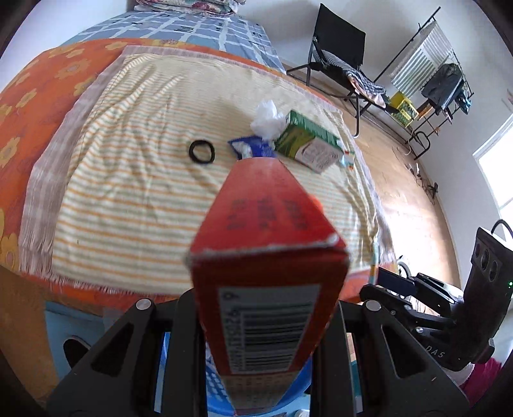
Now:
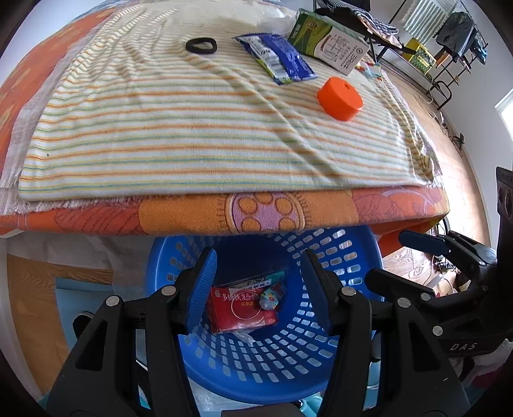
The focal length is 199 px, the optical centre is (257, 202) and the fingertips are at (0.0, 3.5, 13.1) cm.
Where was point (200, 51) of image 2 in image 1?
[201, 161]
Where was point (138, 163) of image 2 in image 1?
[162, 272]
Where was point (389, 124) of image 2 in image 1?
[346, 221]
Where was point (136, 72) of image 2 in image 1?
[148, 179]
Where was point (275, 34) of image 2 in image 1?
[264, 143]
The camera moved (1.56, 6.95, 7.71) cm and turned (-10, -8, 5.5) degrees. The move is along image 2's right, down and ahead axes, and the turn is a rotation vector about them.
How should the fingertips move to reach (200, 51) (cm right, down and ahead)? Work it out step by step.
In image 1: (201, 161)
Lens distortion: too large to triangulate
Depth ~ 15.4 cm
Right of the camera ~ -5.8 cm
Down from the camera ~ -15.5 cm
Offset = (right, down, depth) - fingertips = (-5.8, -15.5, 15.4) - (0.0, 3.5, 13.1) = (-5.8, -19.0, 2.3) cm
If I closed now, would that point be between the fingertips? no
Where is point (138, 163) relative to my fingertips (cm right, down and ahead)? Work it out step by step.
In image 1: (162, 272)
Lens distortion: too large to triangulate
Depth ~ 11.1 cm
Right of the camera ~ -7.7 cm
Down from the camera ~ -2.6 cm
Offset = (right, down, depth) - fingertips = (-7.7, -2.6, 11.1) - (0.0, 3.5, 13.1) = (-7.7, -6.1, -2.0) cm
If I closed now, would that point be between the fingertips? no
